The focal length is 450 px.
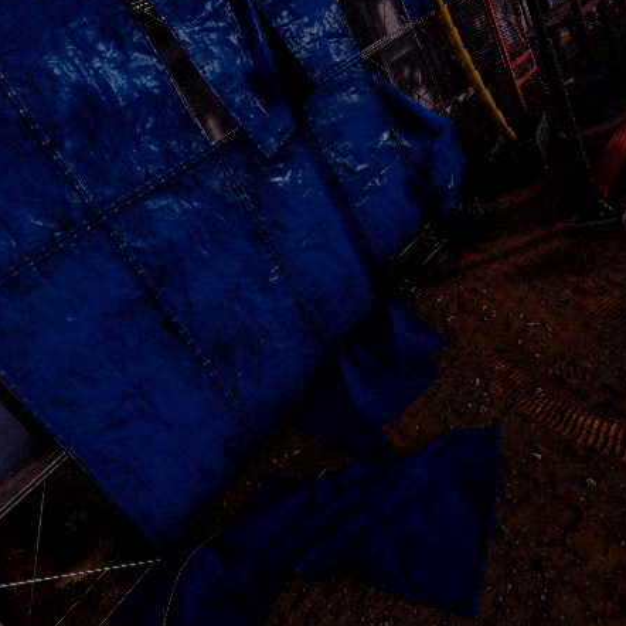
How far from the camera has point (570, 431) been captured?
31.5 feet

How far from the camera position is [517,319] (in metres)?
13.2

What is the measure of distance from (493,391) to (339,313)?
6131 millimetres

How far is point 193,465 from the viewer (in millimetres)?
12341

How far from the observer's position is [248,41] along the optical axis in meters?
13.3

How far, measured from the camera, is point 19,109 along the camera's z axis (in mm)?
9466

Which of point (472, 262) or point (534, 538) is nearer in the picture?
point (534, 538)

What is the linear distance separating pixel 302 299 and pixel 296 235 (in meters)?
2.11

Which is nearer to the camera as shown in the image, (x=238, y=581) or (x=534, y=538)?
(x=534, y=538)

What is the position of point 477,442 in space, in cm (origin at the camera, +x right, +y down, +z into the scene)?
(351, 278, 1032)

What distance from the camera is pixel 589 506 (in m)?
8.38

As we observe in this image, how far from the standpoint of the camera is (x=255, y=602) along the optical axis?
9416mm

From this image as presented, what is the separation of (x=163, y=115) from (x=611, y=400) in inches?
488

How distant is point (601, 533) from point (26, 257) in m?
12.2

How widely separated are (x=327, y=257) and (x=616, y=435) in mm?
9435

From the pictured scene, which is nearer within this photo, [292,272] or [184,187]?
[184,187]

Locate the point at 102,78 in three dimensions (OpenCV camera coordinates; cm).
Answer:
(-529, -589, 1070)

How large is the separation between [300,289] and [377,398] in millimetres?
4332

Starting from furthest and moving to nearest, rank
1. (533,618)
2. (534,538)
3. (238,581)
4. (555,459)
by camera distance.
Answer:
(238,581) → (555,459) → (534,538) → (533,618)

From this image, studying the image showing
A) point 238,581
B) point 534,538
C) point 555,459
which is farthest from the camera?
point 238,581

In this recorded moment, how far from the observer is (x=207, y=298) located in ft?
41.5

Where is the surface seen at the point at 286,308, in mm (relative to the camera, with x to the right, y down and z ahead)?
(-902, -191, 14563)

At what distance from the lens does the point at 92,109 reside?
10.5m
